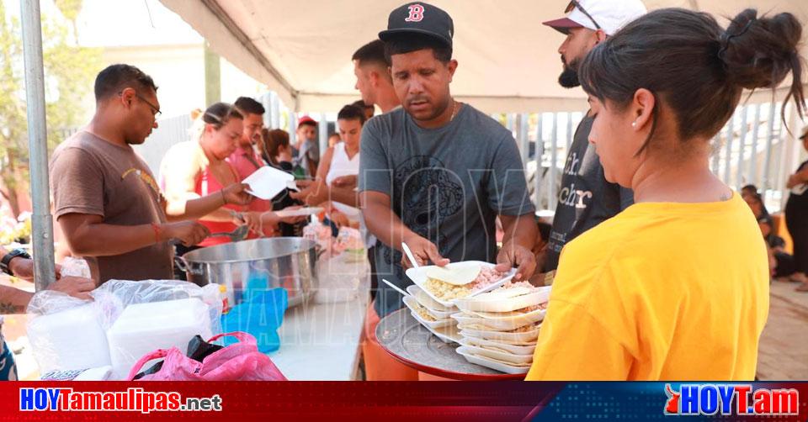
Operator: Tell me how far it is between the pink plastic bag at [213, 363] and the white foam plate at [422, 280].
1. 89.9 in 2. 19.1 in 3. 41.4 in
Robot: 2
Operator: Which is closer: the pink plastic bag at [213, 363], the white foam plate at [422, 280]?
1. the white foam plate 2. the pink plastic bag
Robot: 2
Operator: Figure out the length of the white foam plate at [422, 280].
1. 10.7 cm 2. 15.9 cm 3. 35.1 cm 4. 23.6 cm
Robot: 4
